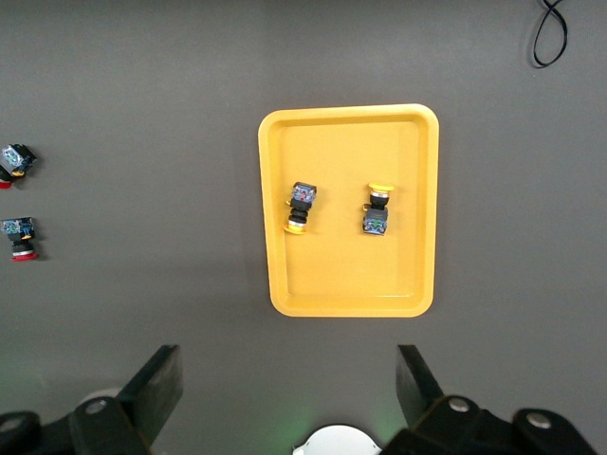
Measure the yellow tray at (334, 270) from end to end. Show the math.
True size ≈ 33.0 cm
Opposite edges: (348, 107), (348, 316)
Size in pixels = 316 - 107 = 209 px
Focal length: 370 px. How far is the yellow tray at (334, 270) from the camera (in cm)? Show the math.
Distance = focal length × true size / size in pixels = 370 × 33.0 / 209 = 58.4 cm
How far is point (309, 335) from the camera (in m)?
0.654
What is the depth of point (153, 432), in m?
0.123
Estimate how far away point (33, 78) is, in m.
0.599
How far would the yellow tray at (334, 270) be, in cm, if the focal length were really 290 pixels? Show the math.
Distance = focal length × true size / size in pixels = 290 × 33.0 / 209 = 45.8 cm
